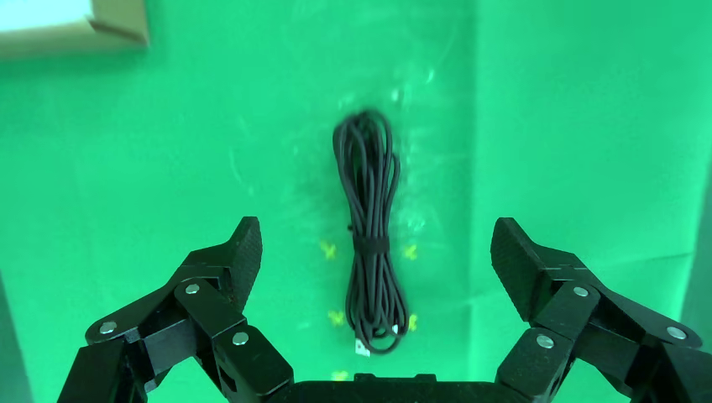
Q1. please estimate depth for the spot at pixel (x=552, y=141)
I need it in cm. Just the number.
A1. 25.1

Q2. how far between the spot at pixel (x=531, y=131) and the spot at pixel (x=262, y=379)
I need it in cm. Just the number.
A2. 24.1

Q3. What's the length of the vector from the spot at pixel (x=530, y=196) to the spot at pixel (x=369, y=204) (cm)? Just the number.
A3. 11.6

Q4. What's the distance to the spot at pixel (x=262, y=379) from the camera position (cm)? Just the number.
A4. 7.6

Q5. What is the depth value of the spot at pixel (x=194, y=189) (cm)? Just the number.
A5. 29.8

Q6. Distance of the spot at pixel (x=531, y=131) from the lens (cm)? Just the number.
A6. 25.2

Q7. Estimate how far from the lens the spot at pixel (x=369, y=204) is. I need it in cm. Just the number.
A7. 26.2

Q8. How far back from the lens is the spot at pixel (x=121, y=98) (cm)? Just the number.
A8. 28.7

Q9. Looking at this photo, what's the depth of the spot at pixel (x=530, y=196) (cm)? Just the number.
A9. 26.2

